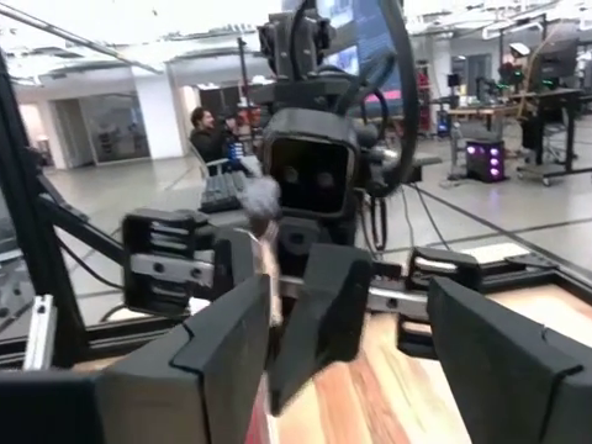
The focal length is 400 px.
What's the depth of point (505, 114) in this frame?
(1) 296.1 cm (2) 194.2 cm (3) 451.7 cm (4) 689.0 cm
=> 3
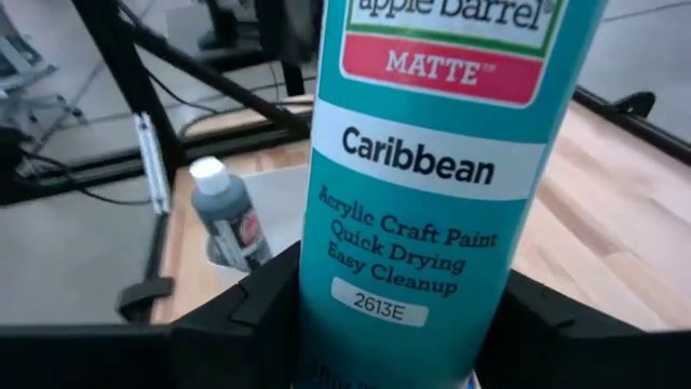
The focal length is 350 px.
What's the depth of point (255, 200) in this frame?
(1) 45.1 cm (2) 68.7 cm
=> 1
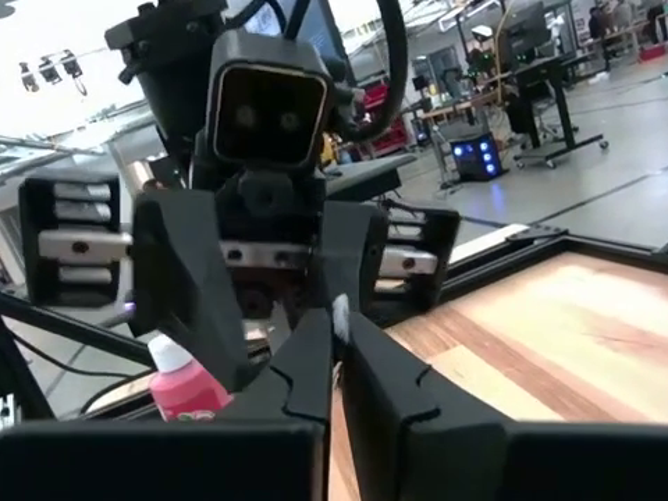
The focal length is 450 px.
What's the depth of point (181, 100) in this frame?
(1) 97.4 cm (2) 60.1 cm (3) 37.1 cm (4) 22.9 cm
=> 4
